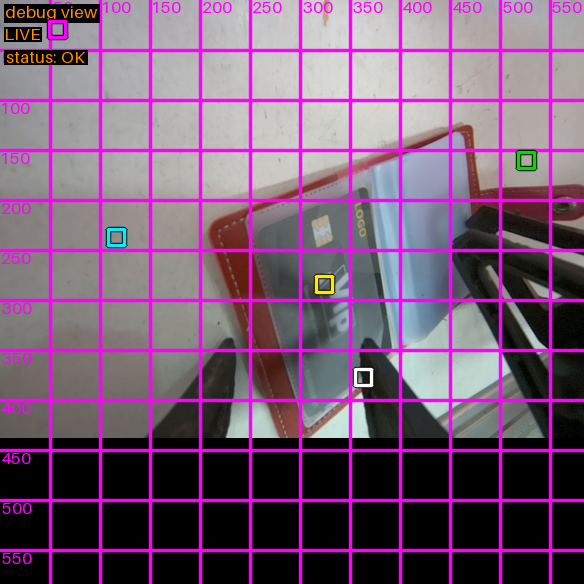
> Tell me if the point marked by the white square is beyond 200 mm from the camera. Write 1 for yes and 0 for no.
0
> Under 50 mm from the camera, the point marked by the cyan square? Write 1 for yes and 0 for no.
0
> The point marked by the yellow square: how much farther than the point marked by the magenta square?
Approx. 38 mm
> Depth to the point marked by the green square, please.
Approx. 182 mm
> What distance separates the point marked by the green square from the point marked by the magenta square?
Approx. 269 mm
